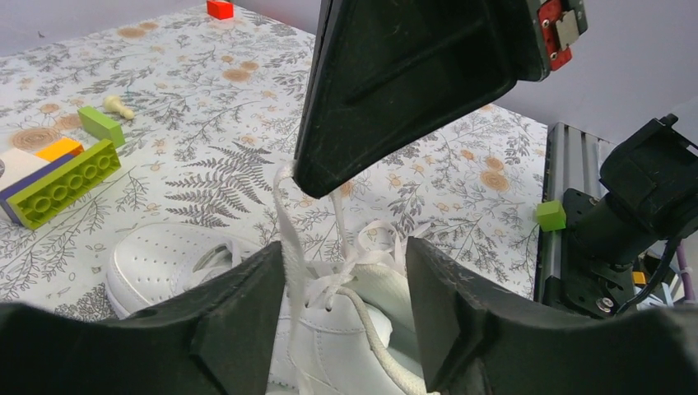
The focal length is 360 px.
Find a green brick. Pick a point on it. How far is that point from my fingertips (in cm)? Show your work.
Where the fingertips would meet: pixel (345, 246), depth ≈ 14.9 cm
Green brick: pixel (100, 125), depth ≈ 36.4 cm
Forward = object depth - fingertip depth = 36.4 - 14.9 = 21.5 cm
Right of the fingertips ≈ -25.8 cm
Down from the fingertips ≈ -9.8 cm
Distance = sqrt(forward^2 + right^2 + down^2) = sqrt(21.5^2 + (-25.8)^2 + (-9.8)^2) = 35.0 cm
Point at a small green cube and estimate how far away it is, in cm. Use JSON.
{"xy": [551, 216], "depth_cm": 40.8}
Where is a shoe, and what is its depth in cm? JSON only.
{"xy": [170, 255], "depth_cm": 23.1}
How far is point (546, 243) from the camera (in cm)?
40.4
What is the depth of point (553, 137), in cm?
61.2
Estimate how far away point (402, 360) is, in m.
0.236
